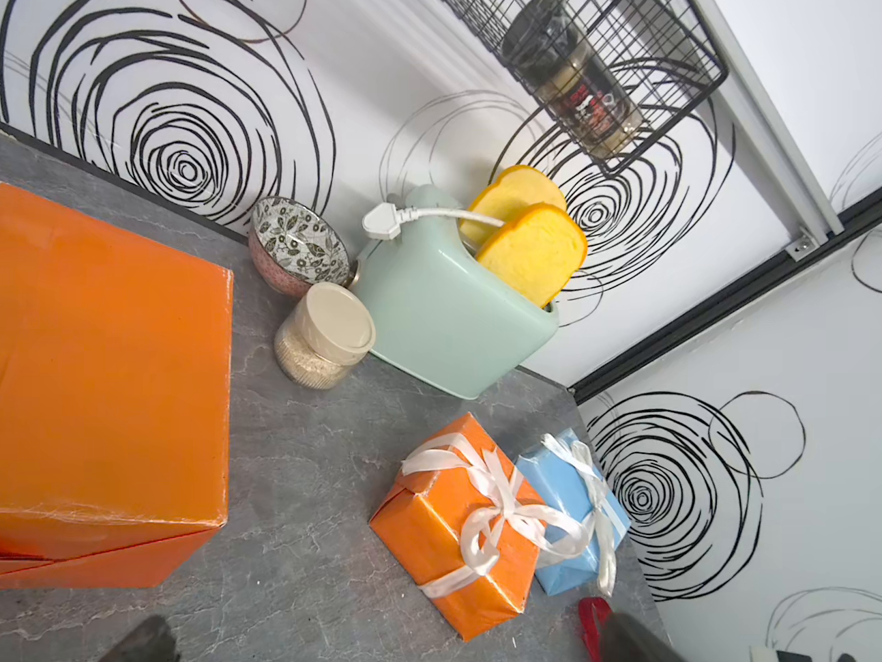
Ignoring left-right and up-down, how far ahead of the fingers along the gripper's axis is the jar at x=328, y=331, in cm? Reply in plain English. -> The remaining forward travel before the fingers are even with the jar at x=328, y=331 is 32.6 centimetres.
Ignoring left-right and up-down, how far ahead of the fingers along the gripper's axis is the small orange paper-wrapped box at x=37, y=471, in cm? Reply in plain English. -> The remaining forward travel before the fingers are even with the small orange paper-wrapped box at x=37, y=471 is 9.7 centimetres.
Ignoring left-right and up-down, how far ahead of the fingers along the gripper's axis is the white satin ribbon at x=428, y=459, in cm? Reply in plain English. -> The remaining forward travel before the fingers are even with the white satin ribbon at x=428, y=459 is 27.3 centimetres.
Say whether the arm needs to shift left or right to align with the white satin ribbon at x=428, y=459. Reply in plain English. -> To grasp the white satin ribbon at x=428, y=459, the jaws have to slide right.
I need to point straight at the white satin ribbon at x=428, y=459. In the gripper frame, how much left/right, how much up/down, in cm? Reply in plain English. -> The alignment correction needed for the white satin ribbon at x=428, y=459 in gripper coordinates is 3.9 centimetres to the right and 16.5 centimetres down.
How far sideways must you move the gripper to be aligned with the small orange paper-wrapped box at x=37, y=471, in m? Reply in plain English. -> To line the gripper up with the small orange paper-wrapped box at x=37, y=471, it needs to move 0.151 metres to the left.
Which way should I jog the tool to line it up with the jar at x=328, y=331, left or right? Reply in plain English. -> In the photo, the jar at x=328, y=331 is found to the left of the gripper.
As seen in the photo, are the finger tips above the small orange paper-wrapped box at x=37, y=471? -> No.
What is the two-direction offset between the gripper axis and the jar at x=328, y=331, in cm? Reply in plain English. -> To line the gripper up with the jar at x=328, y=331 in its own frame, it should move 5.1 centimetres to the left and 7.0 centimetres down.
